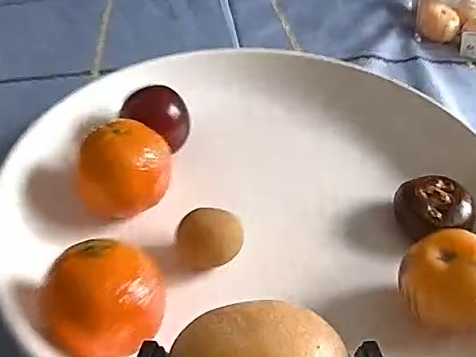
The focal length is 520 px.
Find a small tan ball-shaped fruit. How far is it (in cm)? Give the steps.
Pixel: (208, 239)
Endpoints: (174, 240), (243, 240)
Size in the image = 243 - 174 = 69 px
Physical size: about 3.0 cm
Distance = focal length * physical size / size in the image = 520 * 3.0 / 69 = 22.6 cm
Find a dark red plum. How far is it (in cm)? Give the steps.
Pixel: (158, 115)
Endpoints: (132, 93), (190, 132)
Size in the image = sqrt((190 - 132)^2 + (132 - 93)^2) = 70 px
Physical size: about 3.8 cm
Distance = focal length * physical size / size in the image = 520 * 3.8 / 70 = 28.2 cm
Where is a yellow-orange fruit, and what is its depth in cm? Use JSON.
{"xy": [451, 279], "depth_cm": 19.3}
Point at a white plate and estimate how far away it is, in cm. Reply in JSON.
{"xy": [300, 147], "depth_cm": 30.1}
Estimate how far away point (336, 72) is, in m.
0.32
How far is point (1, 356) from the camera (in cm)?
19.9
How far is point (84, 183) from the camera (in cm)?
22.6
